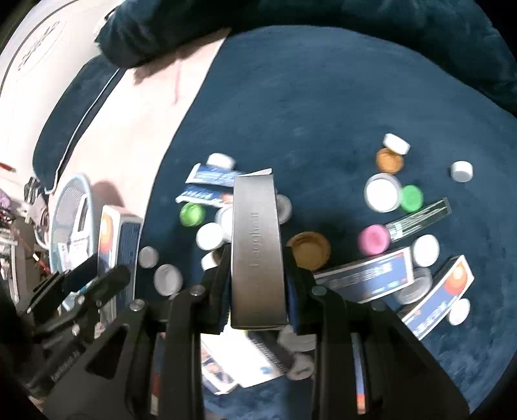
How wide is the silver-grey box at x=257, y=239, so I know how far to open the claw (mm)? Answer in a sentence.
The estimated width of the silver-grey box at x=257, y=239 is 26 millimetres.

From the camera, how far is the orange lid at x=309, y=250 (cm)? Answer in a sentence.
The z-distance from the camera to the orange lid at x=309, y=250 is 17.3 centimetres.

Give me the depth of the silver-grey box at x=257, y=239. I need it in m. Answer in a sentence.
The estimated depth of the silver-grey box at x=257, y=239 from the camera is 0.103 metres.

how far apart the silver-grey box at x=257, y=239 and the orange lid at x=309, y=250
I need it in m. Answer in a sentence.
The real-world distance between the silver-grey box at x=257, y=239 and the orange lid at x=309, y=250 is approximately 0.088 metres.

